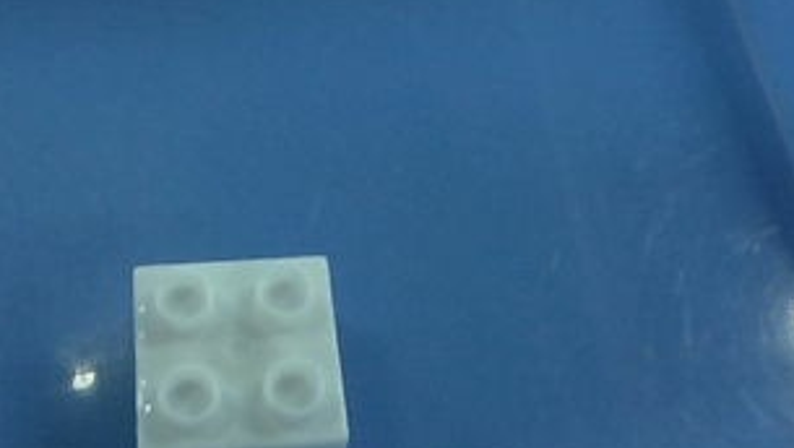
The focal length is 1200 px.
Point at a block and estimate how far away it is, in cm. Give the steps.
Pixel: (238, 345)
Endpoints: (137, 381), (337, 359)
Size in pixels = √((337 − 137)² + (381 − 359)²) = 201 px
Physical size ≈ 3.1 cm
Depth = focal length × physical size / size in pixels = 1200 × 3.1 / 201 = 18.5 cm
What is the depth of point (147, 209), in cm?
22.3
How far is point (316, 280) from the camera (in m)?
0.195
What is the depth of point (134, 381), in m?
0.205
